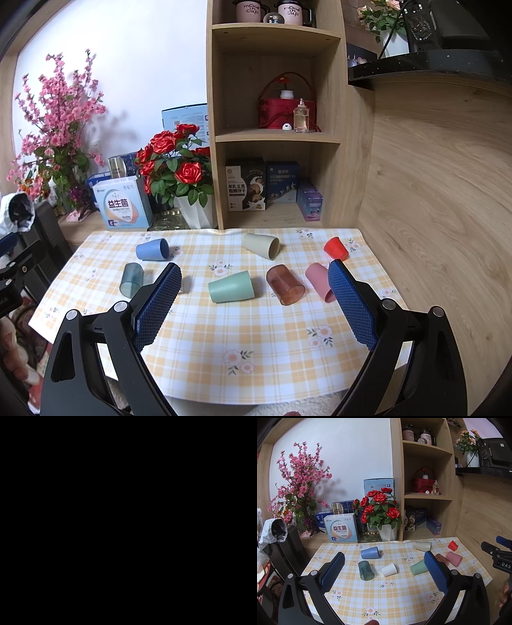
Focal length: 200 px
Is the spot at pixel x=152, y=128 out past 40 cm from the camera?
yes
Is the distance from the camera to the spot at pixel x=310, y=70 smaller than the distance from the camera to the spot at pixel x=368, y=148?
no
What distance separates the red cup at x=336, y=248 from the camera? No need to be exact.
~57 cm
Which is the closer of the two, the green cup at x=231, y=287 or the wooden shelf at x=278, y=137?
the green cup
How far is the spot at pixel x=414, y=166 to the red cup at x=336, y=248? No need to be exact.
~34 cm
Q: distance between the green cup at x=231, y=287 and the wooden shelf at x=278, y=137? No need to be exact.
~45 cm
